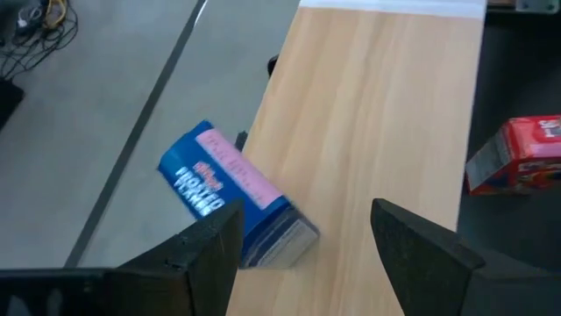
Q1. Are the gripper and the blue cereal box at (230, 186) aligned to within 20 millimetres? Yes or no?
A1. No

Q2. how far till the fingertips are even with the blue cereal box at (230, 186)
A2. 0.035 metres

